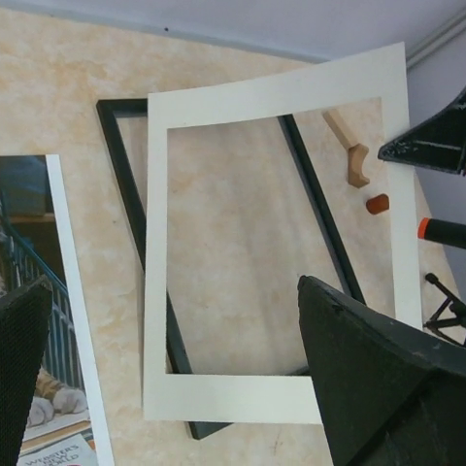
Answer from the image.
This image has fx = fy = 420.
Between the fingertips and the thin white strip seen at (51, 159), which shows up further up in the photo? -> the thin white strip seen at (51, 159)
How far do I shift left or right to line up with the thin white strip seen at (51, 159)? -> 15.2 cm left
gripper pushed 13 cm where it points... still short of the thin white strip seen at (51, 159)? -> yes
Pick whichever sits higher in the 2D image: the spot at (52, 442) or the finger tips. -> the finger tips
